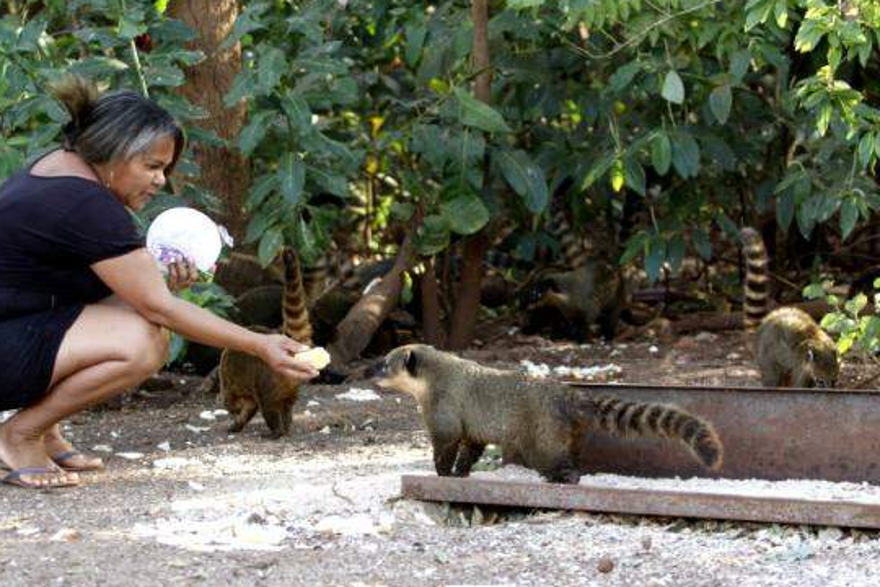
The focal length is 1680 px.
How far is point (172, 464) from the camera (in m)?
6.78
